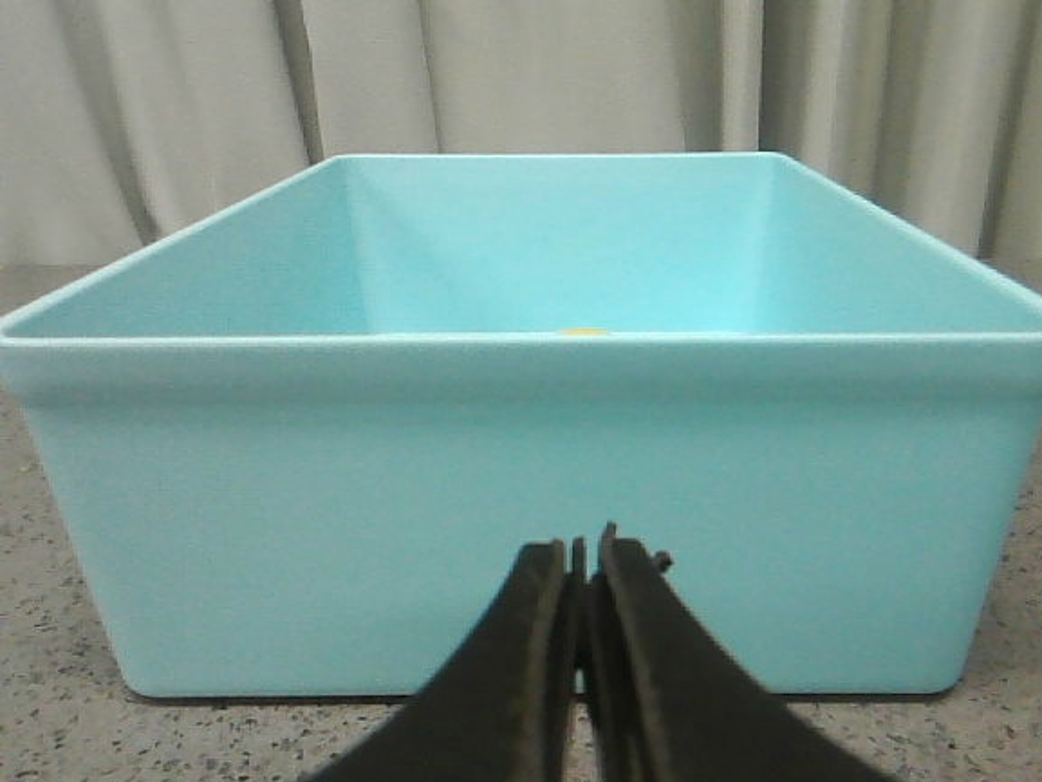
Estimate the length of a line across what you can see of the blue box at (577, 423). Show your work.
True size ~ 21.8 cm
Opposite edges: (31, 427), (1039, 421)
Size in the image = sqrt((1039 - 31)**2 + (427 - 421)**2) = 1008 px
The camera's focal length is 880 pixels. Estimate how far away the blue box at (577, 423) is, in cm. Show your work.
Depth = focal length * true size / size in the image = 880 * 21.8 / 1008 = 19.0 cm
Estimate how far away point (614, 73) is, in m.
0.63
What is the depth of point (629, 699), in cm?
8.5
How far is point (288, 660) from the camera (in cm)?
22.3
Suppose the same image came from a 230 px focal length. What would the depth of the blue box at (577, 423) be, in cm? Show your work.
Depth = focal length * true size / size in the image = 230 * 21.8 / 1008 = 5.0 cm
